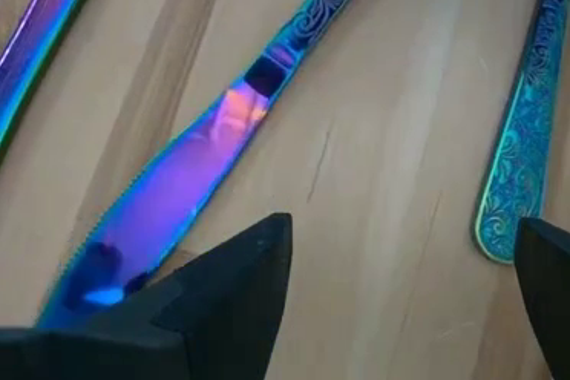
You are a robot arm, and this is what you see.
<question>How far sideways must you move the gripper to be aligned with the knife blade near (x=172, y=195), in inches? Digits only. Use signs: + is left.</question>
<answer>+2.4</answer>
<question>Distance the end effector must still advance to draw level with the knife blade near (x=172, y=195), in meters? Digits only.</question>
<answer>0.025</answer>
